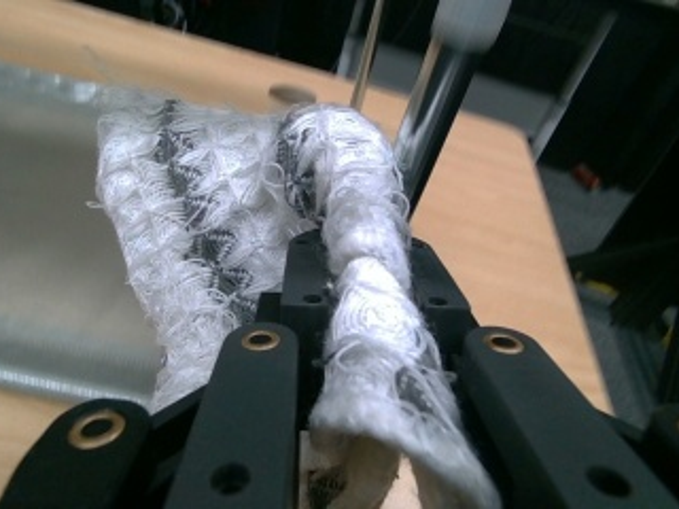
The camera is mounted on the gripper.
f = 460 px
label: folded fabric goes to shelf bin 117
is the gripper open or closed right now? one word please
closed
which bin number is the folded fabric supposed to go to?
bin 117
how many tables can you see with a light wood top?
just one
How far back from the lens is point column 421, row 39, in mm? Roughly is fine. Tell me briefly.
Depth: 1650 mm.
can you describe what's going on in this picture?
a black gripper is holding a bunched-up piece of fuzzy white fabric with dark grey patterning over a light wood table. there's a greyish, shiny flat thing on the left and some upright rods behind the fabric. the background is dark and a bit blurry, with grey floor showing on the right.
